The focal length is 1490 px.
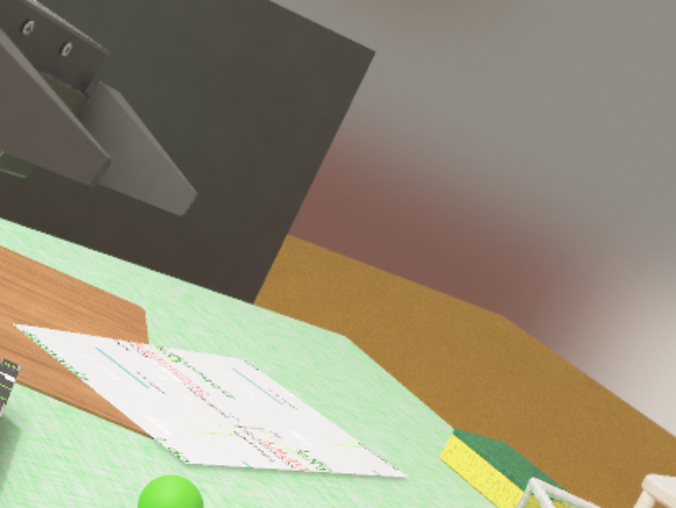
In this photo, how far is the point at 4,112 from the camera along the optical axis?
0.41 meters

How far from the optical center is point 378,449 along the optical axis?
1319mm

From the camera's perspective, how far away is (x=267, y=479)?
108.8 centimetres

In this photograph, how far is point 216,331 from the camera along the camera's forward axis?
1.45m

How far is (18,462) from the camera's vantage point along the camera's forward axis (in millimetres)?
888

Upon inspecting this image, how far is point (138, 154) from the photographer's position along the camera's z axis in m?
0.51

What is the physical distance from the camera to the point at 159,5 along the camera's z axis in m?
1.72

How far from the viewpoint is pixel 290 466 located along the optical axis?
1136 millimetres

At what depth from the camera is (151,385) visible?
116.2 centimetres
